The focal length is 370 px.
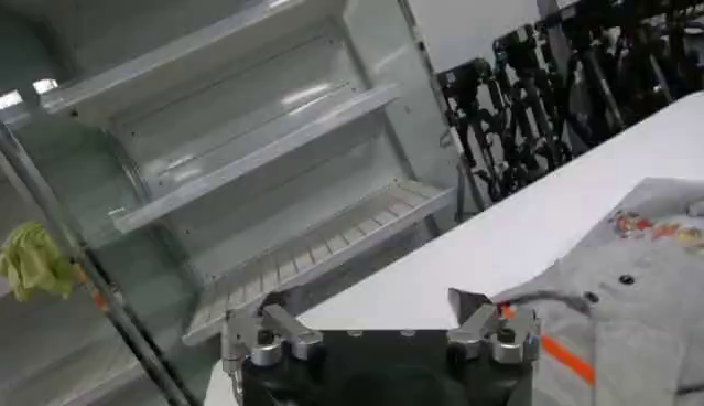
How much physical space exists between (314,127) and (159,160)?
641 millimetres

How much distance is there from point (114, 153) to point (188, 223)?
1.091 ft

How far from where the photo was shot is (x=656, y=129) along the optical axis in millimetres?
747

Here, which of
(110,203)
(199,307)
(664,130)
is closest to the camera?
(664,130)

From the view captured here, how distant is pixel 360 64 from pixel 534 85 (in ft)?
2.086

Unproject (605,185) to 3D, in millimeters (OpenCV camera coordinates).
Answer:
(440, -29, 627)

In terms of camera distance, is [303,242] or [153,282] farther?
[303,242]

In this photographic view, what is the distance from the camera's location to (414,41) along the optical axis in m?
0.940

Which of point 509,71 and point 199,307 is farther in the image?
point 509,71

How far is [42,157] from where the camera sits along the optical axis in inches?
32.79

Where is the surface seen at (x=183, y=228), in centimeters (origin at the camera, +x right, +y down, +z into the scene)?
(-61.4, 9.5, 132.0)

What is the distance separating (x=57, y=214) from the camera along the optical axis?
2.645 ft

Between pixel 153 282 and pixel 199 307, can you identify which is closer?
pixel 153 282

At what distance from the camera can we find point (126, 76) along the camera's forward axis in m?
0.944

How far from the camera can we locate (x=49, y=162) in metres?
0.843

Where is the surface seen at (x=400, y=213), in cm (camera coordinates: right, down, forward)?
(15.4, 3.4, 116.4)

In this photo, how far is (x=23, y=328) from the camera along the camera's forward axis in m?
1.247

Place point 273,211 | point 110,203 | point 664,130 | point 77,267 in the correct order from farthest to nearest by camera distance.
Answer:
point 273,211
point 110,203
point 77,267
point 664,130

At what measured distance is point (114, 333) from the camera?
4.249 feet

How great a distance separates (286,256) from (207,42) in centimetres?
70.0

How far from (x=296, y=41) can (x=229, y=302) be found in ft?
3.107

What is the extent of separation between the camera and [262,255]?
138.4cm

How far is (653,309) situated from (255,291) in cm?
97.2
